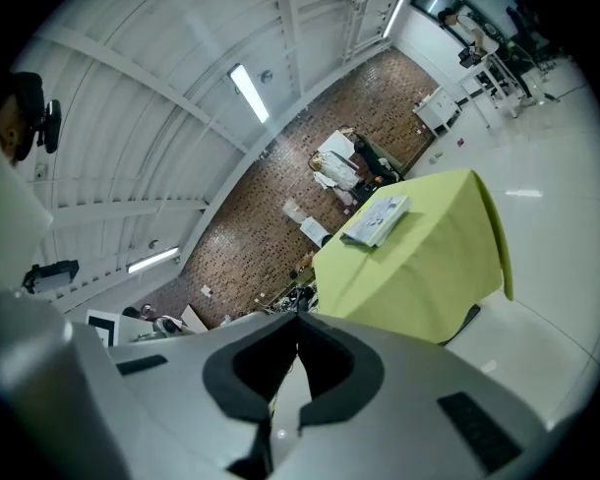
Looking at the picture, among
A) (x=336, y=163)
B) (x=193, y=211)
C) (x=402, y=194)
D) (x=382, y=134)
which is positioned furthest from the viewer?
(x=193, y=211)

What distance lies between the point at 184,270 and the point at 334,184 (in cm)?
432.9

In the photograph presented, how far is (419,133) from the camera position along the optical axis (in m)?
2.451

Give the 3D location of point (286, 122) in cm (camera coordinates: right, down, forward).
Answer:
(-27.2, -249.1, 268.0)

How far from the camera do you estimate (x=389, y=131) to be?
255.4cm

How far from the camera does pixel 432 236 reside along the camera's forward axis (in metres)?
0.291

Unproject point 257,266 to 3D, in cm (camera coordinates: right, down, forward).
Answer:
(-98.3, 59.9, 330.5)

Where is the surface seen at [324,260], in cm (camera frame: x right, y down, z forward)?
(12.3, 10.3, 74.6)

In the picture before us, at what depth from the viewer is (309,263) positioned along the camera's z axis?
2.644 metres

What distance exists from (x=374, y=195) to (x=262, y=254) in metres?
2.800

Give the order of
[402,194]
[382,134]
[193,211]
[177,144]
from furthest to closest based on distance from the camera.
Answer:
[193,211]
[382,134]
[177,144]
[402,194]

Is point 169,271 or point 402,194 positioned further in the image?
point 169,271

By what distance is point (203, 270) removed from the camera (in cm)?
342.6

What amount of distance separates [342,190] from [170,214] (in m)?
3.415

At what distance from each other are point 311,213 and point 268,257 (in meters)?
1.339

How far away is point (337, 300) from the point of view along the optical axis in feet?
1.319

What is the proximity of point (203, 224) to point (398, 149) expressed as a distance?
4.751 meters

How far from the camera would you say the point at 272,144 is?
9.201ft

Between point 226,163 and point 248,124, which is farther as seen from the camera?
point 226,163

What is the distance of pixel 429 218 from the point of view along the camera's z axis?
0.317m

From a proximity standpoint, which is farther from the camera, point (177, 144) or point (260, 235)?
point (260, 235)

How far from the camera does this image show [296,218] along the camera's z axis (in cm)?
280.8

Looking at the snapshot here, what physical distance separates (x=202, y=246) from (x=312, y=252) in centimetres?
270.4
